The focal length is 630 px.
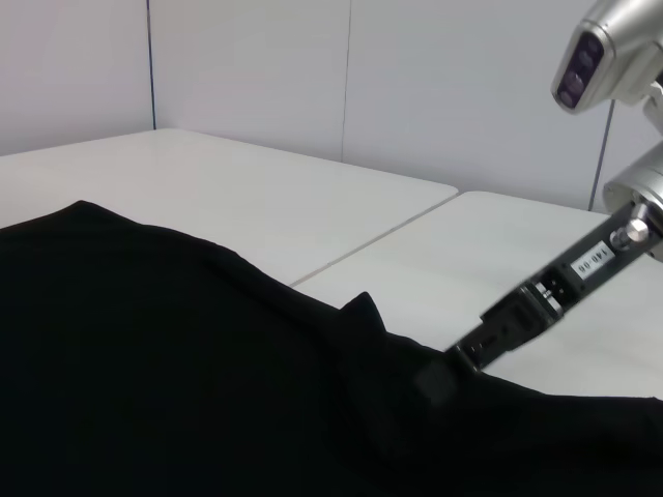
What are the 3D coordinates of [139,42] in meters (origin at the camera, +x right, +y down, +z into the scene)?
(-0.322, -0.365, 1.107)

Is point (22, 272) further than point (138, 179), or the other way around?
point (138, 179)

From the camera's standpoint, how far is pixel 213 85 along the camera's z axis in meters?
1.096

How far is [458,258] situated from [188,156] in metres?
0.506

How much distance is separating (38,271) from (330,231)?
0.992 ft

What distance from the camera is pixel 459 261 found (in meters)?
0.649

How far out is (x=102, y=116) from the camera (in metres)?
1.088

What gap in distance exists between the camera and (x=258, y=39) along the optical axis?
3.356ft

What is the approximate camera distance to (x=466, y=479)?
34.4 centimetres

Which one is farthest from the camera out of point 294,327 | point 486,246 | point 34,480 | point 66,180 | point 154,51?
point 154,51

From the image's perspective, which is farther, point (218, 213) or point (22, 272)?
point (218, 213)

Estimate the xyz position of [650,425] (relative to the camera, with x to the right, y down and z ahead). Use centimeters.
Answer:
(18.7, 10.0, 36.7)

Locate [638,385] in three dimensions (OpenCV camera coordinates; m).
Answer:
(0.221, 0.094, 0.449)

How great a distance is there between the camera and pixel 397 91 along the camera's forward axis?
93.8 cm

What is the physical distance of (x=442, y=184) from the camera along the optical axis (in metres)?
0.918

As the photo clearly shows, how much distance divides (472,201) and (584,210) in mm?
143

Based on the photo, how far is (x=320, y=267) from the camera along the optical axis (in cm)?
61.7

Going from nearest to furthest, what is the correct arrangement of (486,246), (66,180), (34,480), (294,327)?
(34,480), (294,327), (486,246), (66,180)

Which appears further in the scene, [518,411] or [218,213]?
[218,213]

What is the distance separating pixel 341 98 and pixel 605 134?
0.384 m

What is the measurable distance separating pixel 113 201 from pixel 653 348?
595 mm

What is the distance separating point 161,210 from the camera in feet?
2.449

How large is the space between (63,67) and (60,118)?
0.262ft
